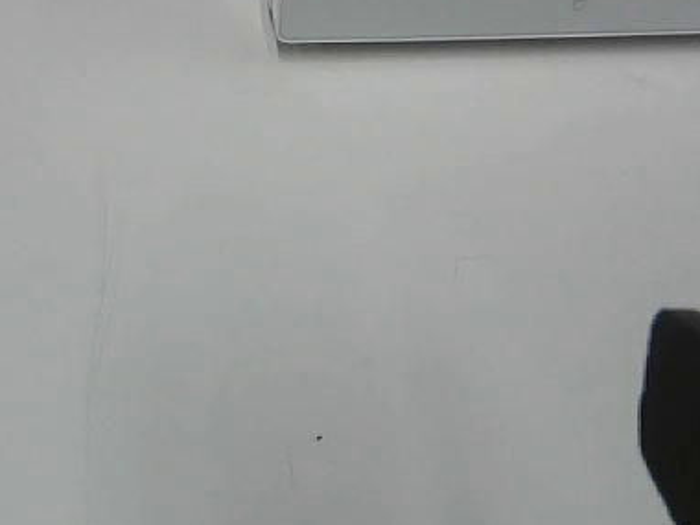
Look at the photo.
1. Check the photo: how much farther is the spot at 277,140 than the spot at 52,461?
The spot at 277,140 sits 11.7 centimetres further back.
2. From the camera, how far is the spot at 654,398?
I'd estimate 12.4 centimetres.
3. Is the spot at 345,179 farther from the camera than the spot at 470,408, or is it the other way around?
The spot at 345,179 is farther.
4. Which lies at a shorter distance from the camera: the spot at 150,260 or the spot at 249,56?
The spot at 150,260, it seems.
5. Give an estimate of the distance between the spot at 345,179 and the spot at 470,408.
Estimated: 14.0 centimetres.
